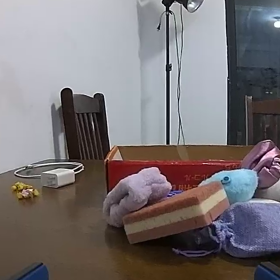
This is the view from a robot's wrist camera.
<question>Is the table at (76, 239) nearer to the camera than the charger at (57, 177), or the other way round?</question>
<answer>the table</answer>
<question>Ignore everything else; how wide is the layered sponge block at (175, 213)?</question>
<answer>around 1.4 inches</answer>
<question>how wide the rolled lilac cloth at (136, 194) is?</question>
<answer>around 1.5 inches</answer>
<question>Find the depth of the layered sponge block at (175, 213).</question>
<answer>around 12.4 inches</answer>
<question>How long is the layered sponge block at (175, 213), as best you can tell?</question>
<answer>around 4.5 inches</answer>
